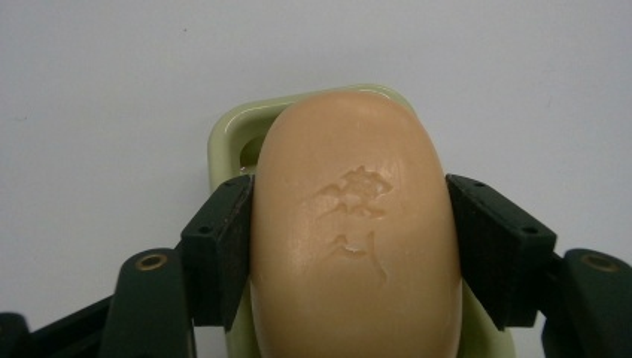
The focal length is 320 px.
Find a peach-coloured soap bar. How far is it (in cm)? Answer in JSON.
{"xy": [356, 273], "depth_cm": 7.3}
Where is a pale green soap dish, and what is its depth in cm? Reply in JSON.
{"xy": [237, 134], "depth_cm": 13.1}
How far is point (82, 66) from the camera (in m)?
0.18
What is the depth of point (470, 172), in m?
0.16
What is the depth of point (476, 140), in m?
0.17
